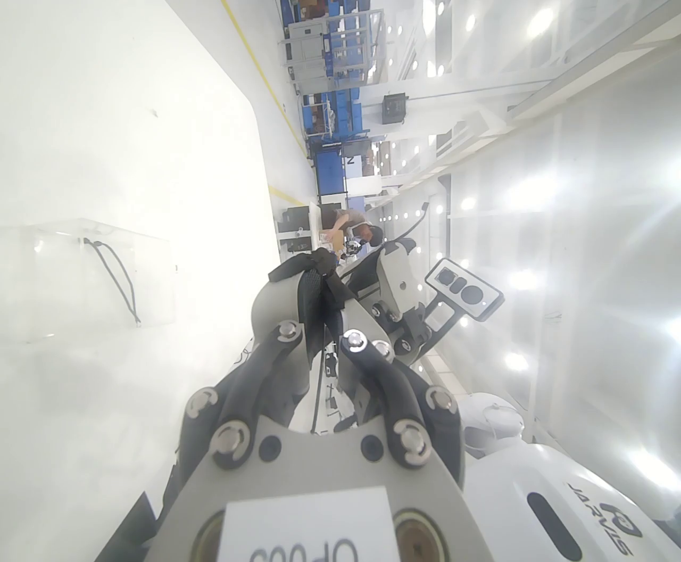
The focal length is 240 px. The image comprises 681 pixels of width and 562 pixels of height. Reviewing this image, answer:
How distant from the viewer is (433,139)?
5.888 metres

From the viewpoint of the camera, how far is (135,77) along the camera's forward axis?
29.6cm

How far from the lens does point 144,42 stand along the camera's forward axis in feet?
1.035

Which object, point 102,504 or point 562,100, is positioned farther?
point 562,100

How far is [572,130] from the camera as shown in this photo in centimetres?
332.4

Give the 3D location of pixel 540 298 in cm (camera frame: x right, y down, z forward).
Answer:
(341.1, 31.4, 380.8)

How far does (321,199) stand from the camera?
6.523m

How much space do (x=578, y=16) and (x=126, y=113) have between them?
5.696m

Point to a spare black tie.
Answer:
(114, 277)

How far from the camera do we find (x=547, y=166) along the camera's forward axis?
365.5 centimetres

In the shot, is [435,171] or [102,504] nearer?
[102,504]

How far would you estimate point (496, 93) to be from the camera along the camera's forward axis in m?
4.196

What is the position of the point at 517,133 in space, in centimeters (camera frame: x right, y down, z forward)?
(330.6, -253.0, 413.6)

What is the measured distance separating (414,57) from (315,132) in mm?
2650

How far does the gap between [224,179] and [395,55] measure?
694.0 centimetres

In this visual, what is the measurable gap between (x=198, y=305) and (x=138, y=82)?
0.302m

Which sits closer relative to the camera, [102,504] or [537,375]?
[102,504]

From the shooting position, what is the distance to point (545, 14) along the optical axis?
11.305 feet
